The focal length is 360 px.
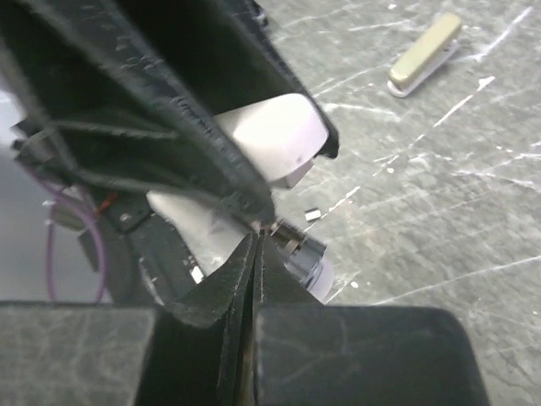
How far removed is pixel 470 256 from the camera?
0.38m

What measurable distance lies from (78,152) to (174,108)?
53mm

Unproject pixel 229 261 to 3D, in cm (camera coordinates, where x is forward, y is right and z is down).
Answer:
(11.1, -1.3, 1.8)

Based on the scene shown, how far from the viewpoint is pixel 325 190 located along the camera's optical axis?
0.44 m

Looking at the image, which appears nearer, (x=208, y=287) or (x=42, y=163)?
(x=208, y=287)

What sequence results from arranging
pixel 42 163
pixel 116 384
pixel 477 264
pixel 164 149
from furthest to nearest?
pixel 42 163
pixel 477 264
pixel 164 149
pixel 116 384

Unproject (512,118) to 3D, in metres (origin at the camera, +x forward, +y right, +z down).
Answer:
(0.411, 0.281, -0.097)

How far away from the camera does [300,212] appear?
0.44 metres

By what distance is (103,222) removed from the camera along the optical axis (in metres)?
0.51

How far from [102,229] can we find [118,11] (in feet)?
1.51

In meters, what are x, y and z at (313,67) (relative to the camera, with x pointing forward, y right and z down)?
(0.511, 0.061, -0.193)

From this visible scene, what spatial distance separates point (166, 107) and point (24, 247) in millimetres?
564

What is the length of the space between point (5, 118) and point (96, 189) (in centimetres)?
15.9

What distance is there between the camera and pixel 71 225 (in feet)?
1.72

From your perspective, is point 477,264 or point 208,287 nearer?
point 208,287

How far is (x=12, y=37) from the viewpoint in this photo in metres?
0.10

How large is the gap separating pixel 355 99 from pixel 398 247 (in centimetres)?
20.3

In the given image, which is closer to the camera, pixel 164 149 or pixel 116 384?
pixel 116 384

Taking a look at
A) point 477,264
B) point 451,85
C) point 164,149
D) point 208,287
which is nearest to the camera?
point 208,287

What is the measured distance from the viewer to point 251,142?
105mm

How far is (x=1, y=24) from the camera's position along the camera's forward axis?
9.8 cm

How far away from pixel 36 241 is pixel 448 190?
0.57 meters

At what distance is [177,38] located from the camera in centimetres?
13.6
